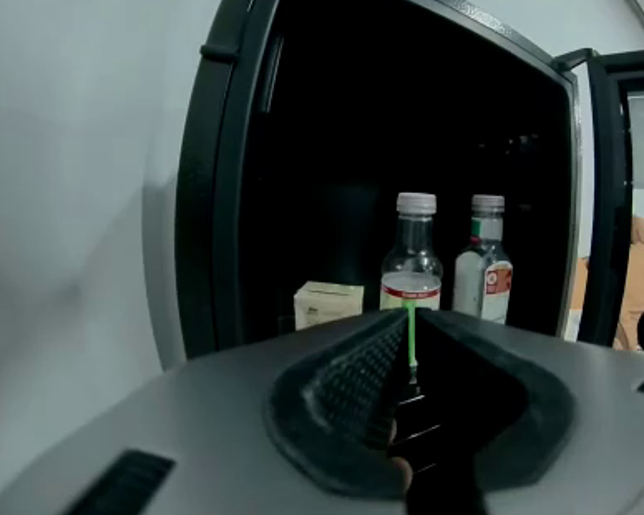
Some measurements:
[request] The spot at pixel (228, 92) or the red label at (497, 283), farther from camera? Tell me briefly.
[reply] The red label at (497, 283).
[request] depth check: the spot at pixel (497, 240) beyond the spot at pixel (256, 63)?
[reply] yes
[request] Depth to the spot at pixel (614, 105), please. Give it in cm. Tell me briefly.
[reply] Somewhere near 10.5 centimeters.
